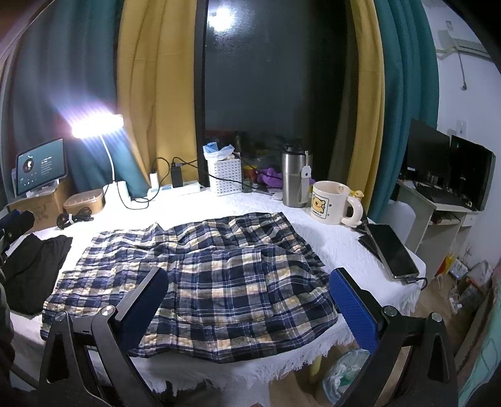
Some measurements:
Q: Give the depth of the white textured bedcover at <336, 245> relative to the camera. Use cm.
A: 37.1
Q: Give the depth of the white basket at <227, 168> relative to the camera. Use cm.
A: 59.0
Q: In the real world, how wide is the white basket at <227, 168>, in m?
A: 0.105
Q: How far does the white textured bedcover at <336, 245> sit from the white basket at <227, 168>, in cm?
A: 39.3
